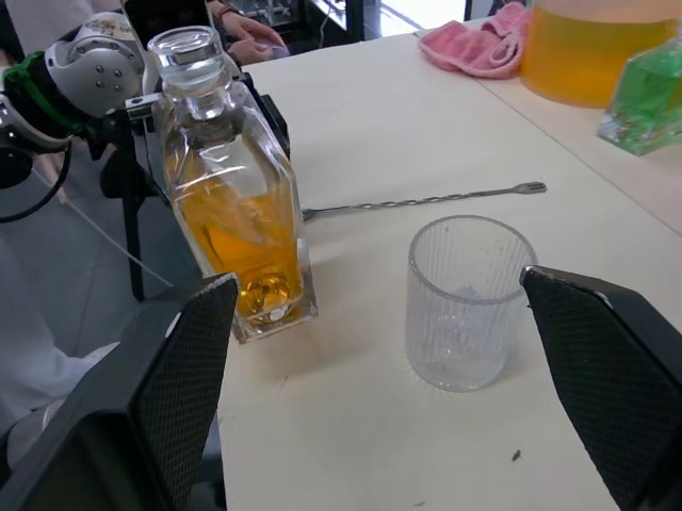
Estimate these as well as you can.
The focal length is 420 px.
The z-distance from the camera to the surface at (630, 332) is 7 cm.
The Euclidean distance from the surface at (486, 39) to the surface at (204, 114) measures 54 cm.
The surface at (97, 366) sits 6 cm from the camera.
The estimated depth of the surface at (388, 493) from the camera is 23 cm.
